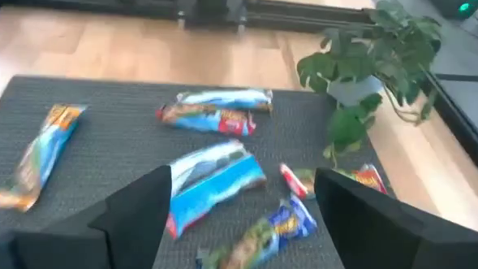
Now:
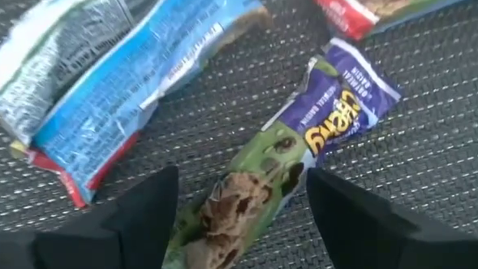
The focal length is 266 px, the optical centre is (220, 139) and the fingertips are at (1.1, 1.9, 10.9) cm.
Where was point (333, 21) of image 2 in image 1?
[293, 189]
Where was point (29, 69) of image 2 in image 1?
[178, 178]
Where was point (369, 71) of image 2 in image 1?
[305, 212]
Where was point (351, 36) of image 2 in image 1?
[299, 196]
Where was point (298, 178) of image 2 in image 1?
[270, 244]
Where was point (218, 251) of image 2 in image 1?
[232, 265]
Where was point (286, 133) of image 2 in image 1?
[268, 225]
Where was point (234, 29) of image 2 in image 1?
[253, 183]
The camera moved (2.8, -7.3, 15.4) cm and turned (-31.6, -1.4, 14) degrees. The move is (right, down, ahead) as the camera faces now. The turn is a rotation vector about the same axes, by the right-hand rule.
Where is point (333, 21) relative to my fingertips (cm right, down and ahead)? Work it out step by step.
In image 1: (293, 189)
Lens distortion: small
Corrected for the turn = (293, 189) rotated by (31.6, 1.4, -14) degrees = (297, 16)
Shift in x = 297 - 333 = -36 px
Pixels from centre = 297 - 220 = 77 px
Depth = (focal length * move right - pixels from centre * move ahead) / shift = (266 * 2.8 - 77 * 15.4) / (-36) = (744.8 - 1185.8) / (-36) = -441 / (-36) = 12.2 cm
Right of the camera = (x - centre x) * depth / focal length = (333 - 220) * 12.2 / 266 = 5.2 cm
Down from the camera = (y - centre y) * depth / focal length = (21 - 139) * 12.2 / 266 = -5.4 cm
From the fingertips = (right, down, depth) - fingertips = (5.2, -5.4, 12.2) - (1.1, 1.9, 10.9) = (4.1, -7.3, 1.3) cm
Between the fingers? no
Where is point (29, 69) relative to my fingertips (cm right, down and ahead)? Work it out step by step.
In image 1: (178, 178)
Lens distortion: small
Corrected for the turn = (178, 178) rotated by (31.6, 1.4, -14) degrees = (175, 36)
Shift in x = 175 - 29 = 146 px
Pixels from centre = 175 - 220 = -45 px
Depth = (focal length * move right - pixels from centre * move ahead) / shift = (266 * 2.8 - (-45) * 15.4) / 146 = (744.8 - (-693)) / 146 = 1437.8 / 146 = 9.8 cm
Right of the camera = (x - centre x) * depth / focal length = (29 - 220) * 9.8 / 266 = -7.0 cm
Down from the camera = (y - centre y) * depth / focal length = (69 - 139) * 9.8 / 266 = -2.6 cm
From the fingertips = (right, down, depth) - fingertips = (-7.0, -2.6, 9.8) - (1.1, 1.9, 10.9) = (-8.1, -4.5, -1.1) cm
Between the fingers? no
